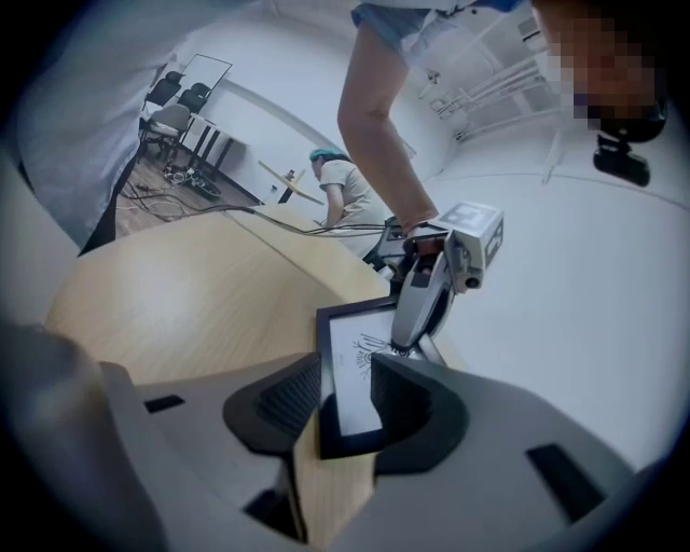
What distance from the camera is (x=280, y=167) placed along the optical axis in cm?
195.5

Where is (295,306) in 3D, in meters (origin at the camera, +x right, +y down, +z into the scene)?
(-0.060, 0.041, 0.189)

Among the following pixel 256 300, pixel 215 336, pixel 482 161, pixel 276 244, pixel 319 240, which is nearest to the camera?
pixel 215 336

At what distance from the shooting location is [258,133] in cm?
167.3

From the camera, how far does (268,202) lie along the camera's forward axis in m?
2.186

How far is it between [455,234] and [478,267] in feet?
0.179

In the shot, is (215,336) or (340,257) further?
(340,257)

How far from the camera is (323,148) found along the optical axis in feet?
6.094

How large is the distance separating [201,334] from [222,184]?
2705 mm

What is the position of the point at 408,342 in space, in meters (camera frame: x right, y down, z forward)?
(0.060, 0.067, 0.146)

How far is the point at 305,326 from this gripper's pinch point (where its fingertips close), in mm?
80

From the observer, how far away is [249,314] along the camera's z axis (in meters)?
0.136

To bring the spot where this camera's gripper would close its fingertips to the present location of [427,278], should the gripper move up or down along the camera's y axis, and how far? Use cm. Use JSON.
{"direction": "up", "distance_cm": 4.7}

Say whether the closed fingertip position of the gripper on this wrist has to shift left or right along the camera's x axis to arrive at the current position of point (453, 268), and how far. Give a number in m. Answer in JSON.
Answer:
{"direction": "right", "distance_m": 0.136}

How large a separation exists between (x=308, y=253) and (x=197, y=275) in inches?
8.67

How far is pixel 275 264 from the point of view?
0.221 m

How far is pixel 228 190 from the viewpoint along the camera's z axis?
5.978 ft

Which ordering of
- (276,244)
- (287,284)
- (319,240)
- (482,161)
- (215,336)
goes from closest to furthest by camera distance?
(215,336)
(287,284)
(276,244)
(319,240)
(482,161)

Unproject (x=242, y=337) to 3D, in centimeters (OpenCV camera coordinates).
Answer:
(-8.5, 5.3, 11.4)

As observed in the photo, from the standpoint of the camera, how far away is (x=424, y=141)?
1.807 m

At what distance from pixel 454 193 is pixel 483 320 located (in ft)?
4.582

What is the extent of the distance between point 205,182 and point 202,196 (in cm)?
28.4

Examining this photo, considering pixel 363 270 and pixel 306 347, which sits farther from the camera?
pixel 363 270

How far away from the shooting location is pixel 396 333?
6.02 inches

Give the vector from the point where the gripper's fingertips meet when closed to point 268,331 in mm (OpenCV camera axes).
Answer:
(-64, 1, 31)

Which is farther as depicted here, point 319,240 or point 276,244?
point 319,240

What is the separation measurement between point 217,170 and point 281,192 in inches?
44.01
